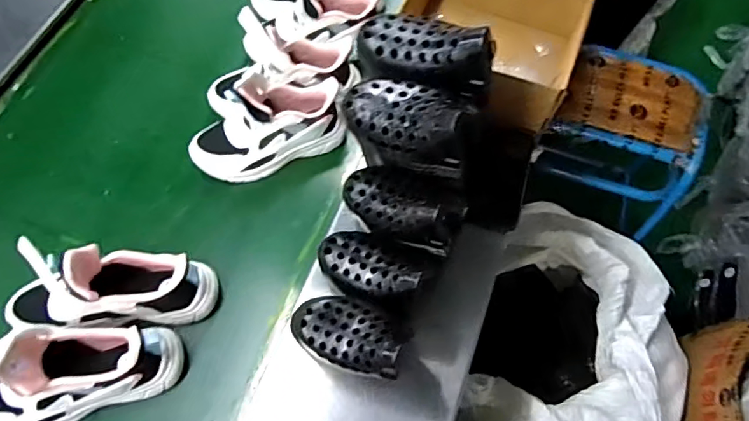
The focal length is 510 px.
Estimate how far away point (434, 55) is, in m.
0.534
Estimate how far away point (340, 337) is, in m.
0.512
